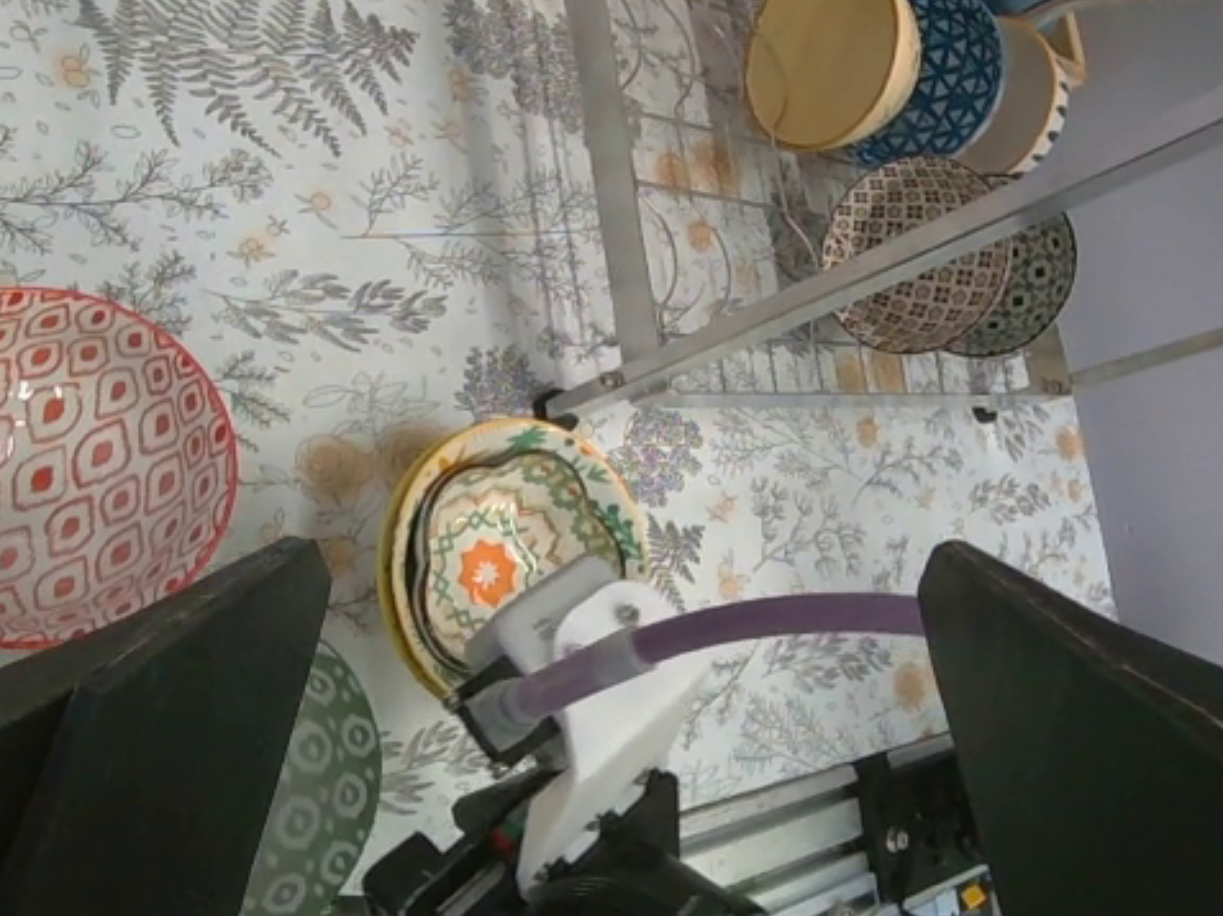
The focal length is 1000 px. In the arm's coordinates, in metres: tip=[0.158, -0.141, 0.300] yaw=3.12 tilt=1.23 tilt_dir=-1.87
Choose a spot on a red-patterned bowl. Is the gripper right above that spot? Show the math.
Red-patterned bowl: pixel (26, 465)
Going straight down, the gripper lands at: (163, 637)
Offset right in the picture ≈ -0.055 m
Offset up in the picture ≈ 0.059 m
Picture right, in the arm's axes = (cos(yaw), sin(yaw)) = (cos(3.12), sin(3.12)) = (-1.000, 0.022)
Picture up, in the arm's axes = (-sin(yaw), cos(yaw)) = (-0.022, -1.000)
Move = offset right × picture right + offset up × picture up = -0.055 × (-1.000, 0.022) + 0.059 × (-0.022, -1.000) = (0.054, -0.060) m
Goal = tip + move = (0.158, -0.141) + (0.054, -0.060) = (0.212, -0.201) m
Length of the move = √(0.054² + (-0.060)²) = 0.081 m
Lined up (within 0.02 m)? 0.081 ≥ 0.02, so no
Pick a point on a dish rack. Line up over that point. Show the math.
Dish rack: pixel (616, 234)
Going straight down, the gripper lands at: (163, 637)
Offset right in the picture ≈ 0.170 m
Offset up in the picture ≈ 0.195 m
Picture right, in the arm's axes = (cos(yaw), sin(yaw)) = (cos(3.12), sin(3.12)) = (-1.000, 0.022)
Picture up, in the arm's axes = (-sin(yaw), cos(yaw)) = (-0.022, -1.000)
Move = offset right × picture right + offset up × picture up = 0.170 × (-1.000, 0.022) + 0.195 × (-0.022, -1.000) = (-0.174, -0.191) m
Goal = tip + move = (0.158, -0.141) + (-0.174, -0.191) = (-0.016, -0.332) m
Length of the move = √((-0.174)² + (-0.191)²) = 0.258 m
Lined up before moving (within 0.02 m)? 0.258 ≥ 0.02, so no
